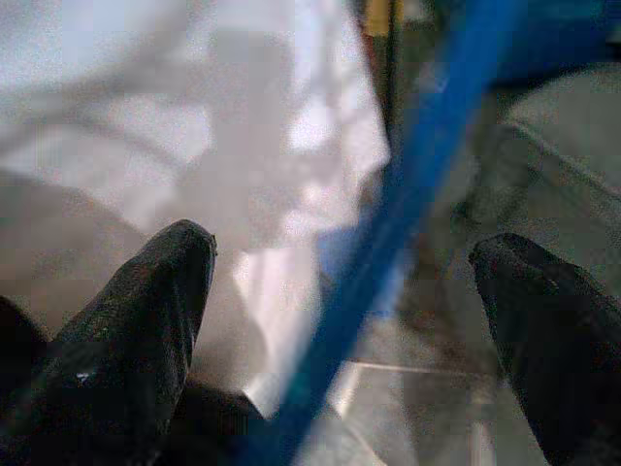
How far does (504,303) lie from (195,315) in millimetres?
70

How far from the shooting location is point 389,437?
2.263ft

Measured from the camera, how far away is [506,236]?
100mm

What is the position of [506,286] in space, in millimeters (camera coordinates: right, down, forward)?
(43, 13, 87)

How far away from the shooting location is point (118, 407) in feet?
0.200

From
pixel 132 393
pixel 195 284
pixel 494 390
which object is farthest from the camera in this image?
pixel 494 390

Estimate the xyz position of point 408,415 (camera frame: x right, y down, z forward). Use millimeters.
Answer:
(175, 337, 708)

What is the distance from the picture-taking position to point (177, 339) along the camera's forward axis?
0.078 m

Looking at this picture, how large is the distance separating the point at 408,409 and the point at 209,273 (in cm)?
71.7

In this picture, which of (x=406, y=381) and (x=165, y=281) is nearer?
(x=165, y=281)

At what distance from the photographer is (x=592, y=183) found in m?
0.408

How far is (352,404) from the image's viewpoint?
71.9 cm

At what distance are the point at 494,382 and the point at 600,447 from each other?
78.0 cm

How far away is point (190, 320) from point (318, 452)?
704 mm

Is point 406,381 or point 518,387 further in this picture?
point 406,381

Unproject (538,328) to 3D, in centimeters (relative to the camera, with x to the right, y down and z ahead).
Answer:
(4.4, 1.9, 7.5)

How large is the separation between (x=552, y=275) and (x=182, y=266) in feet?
0.235

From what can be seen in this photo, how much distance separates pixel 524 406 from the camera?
0.079 meters

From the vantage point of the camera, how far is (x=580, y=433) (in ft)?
0.214

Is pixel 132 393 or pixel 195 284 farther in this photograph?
pixel 195 284

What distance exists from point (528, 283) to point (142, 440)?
76 millimetres

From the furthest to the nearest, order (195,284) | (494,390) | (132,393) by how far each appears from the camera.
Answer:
(494,390) > (195,284) > (132,393)

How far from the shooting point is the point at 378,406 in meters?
0.716
